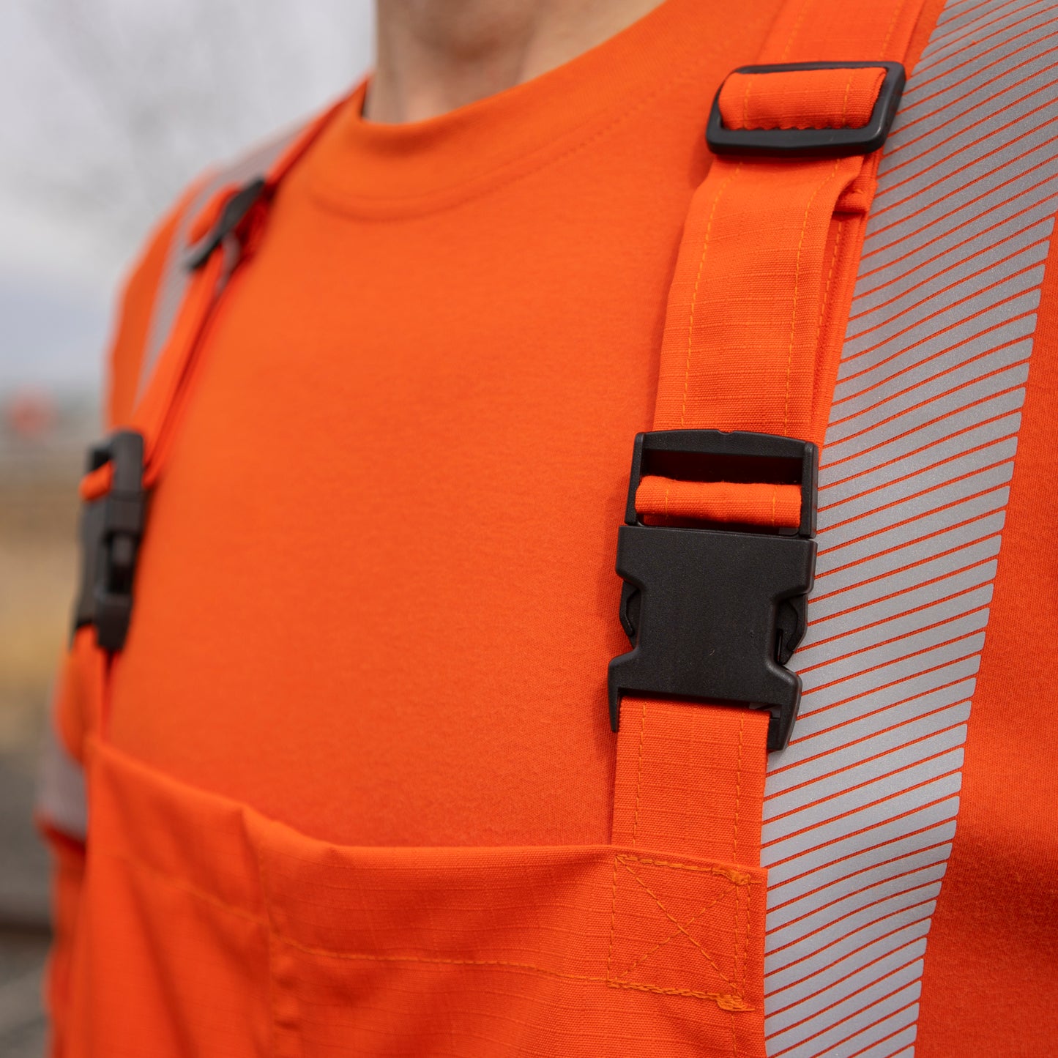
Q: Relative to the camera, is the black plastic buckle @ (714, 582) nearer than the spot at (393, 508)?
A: Yes.
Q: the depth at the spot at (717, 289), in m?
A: 0.376
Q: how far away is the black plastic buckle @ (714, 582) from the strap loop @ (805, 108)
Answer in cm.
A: 12.8
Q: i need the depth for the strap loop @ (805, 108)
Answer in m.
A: 0.385
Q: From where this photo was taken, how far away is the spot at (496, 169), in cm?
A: 44.6
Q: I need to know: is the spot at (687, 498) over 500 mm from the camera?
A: No.
